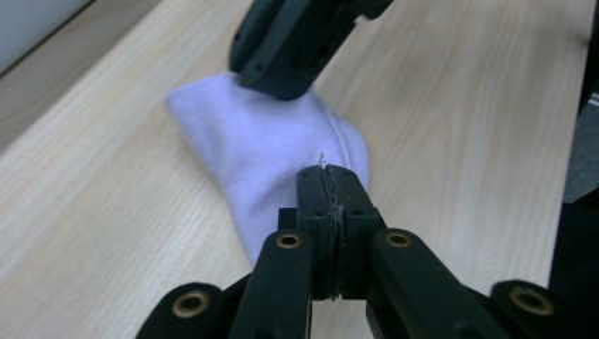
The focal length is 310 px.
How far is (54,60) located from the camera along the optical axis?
0.154 meters

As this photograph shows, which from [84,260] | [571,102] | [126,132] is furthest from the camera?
[571,102]

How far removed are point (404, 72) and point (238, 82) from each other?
9.8 cm

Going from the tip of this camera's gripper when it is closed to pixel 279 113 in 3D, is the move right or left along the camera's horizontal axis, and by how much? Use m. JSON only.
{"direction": "left", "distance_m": 0.018}

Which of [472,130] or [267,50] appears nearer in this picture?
[267,50]

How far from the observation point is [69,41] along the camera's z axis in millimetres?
159

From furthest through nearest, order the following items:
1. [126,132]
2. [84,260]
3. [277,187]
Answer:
[126,132] → [84,260] → [277,187]

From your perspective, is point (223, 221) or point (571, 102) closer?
point (223, 221)

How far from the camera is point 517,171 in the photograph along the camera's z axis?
14.5 centimetres

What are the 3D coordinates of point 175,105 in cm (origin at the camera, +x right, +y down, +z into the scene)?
(-4.3, -2.2, 10.7)

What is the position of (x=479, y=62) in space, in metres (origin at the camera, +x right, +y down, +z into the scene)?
(0.101, -0.059, 0.169)

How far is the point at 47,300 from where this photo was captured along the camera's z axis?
0.115 meters

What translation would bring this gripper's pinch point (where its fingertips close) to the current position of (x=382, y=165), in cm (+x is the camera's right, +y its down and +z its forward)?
(2.8, -0.8, 3.0)

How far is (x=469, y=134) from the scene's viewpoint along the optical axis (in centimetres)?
15.1

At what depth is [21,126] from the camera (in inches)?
5.51

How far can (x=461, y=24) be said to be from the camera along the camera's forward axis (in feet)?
0.589

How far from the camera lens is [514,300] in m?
0.052

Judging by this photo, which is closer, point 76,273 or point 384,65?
point 76,273

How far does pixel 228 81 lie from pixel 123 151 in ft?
0.223

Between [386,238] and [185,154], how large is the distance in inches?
4.11

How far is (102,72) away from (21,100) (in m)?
0.038

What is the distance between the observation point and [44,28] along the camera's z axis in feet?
0.504

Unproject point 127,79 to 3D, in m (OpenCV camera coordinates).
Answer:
(-0.085, -0.045, 0.152)

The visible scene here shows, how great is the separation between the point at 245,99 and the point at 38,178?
9.9 cm

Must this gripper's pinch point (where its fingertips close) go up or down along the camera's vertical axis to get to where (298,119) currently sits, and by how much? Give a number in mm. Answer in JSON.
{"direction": "up", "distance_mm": 24}

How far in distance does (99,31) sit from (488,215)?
0.215m

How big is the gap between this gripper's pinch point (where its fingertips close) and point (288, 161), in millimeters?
20
